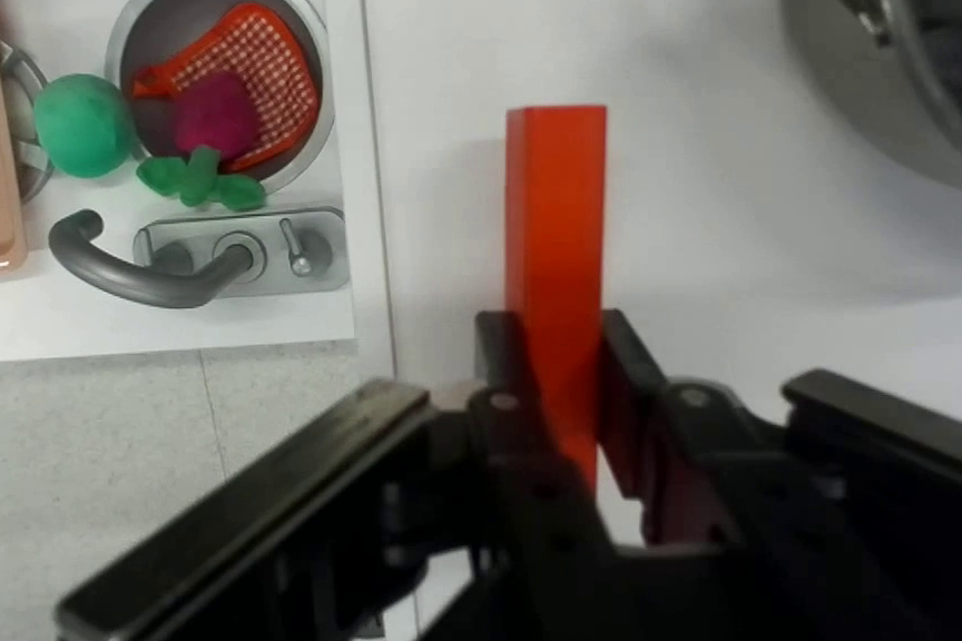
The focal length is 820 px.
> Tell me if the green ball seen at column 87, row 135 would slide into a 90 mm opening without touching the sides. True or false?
True
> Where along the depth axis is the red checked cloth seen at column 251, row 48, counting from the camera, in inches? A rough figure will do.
23 in
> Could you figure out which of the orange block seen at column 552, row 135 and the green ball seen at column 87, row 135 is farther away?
The green ball
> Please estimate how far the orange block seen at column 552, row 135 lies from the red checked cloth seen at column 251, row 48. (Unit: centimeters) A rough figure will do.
49 cm
